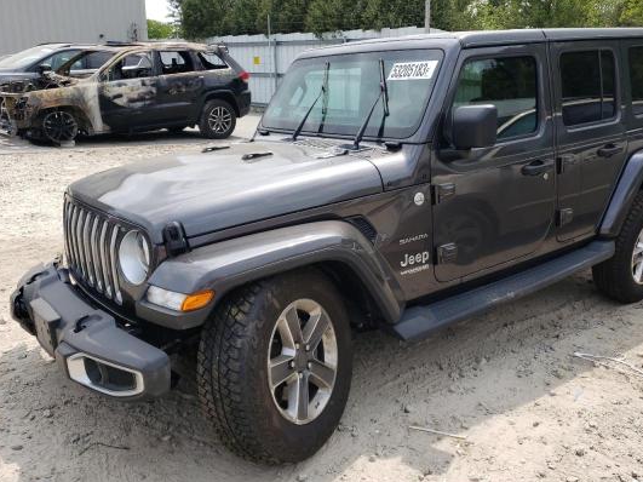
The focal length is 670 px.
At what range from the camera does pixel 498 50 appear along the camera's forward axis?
3.83 meters

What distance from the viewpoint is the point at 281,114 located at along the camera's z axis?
172 inches

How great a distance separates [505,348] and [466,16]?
23.5m

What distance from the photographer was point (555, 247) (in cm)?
430

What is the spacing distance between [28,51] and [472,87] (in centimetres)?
1336

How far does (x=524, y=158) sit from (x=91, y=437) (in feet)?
9.16

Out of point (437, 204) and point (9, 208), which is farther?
point (9, 208)

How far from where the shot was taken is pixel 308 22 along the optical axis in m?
23.4

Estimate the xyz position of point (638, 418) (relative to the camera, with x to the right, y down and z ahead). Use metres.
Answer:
(1.63, 0.91, 3.42)

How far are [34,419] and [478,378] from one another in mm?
2399

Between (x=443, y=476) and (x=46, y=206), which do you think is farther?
(x=46, y=206)

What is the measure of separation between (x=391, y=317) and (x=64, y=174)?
23.7 feet

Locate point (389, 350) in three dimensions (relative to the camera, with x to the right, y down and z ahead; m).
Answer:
(0.42, 0.69, 4.21)

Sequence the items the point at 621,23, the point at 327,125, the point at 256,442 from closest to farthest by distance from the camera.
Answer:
the point at 256,442 < the point at 327,125 < the point at 621,23

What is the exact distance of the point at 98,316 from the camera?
2959 millimetres

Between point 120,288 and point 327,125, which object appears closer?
point 120,288

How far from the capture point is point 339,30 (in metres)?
21.8

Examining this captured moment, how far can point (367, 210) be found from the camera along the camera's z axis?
128 inches

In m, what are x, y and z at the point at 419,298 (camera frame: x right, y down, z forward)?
(0.53, 0.31, 3.61)

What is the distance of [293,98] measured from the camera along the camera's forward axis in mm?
4376

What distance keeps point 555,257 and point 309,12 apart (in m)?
21.3

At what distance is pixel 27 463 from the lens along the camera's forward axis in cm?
313

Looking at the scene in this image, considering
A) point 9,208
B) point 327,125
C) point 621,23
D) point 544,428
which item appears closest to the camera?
point 544,428
